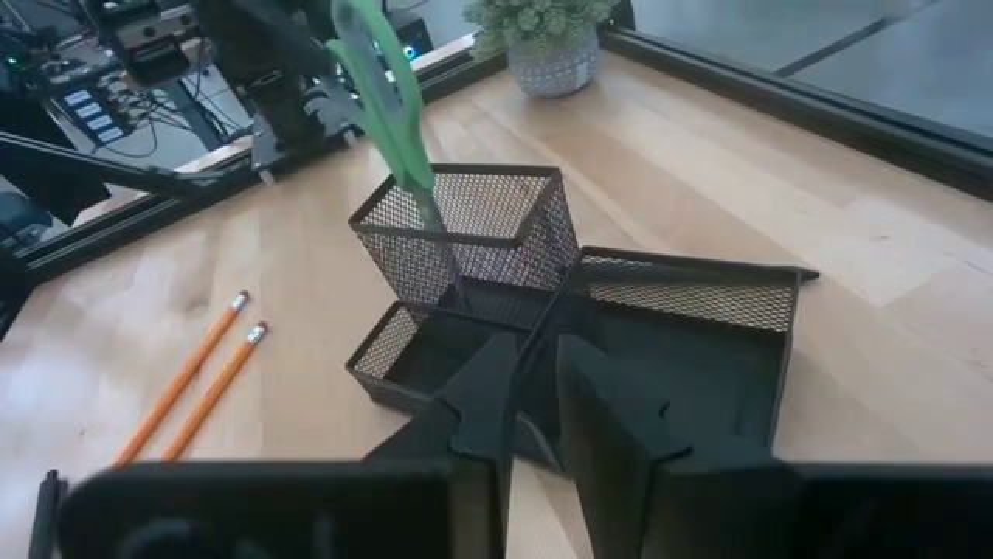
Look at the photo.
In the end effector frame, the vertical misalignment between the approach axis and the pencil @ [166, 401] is 15.7 centimeters down.
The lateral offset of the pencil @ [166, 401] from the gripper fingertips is 25.2 centimeters left.
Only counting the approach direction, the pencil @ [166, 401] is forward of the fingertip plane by 21.1 centimeters.
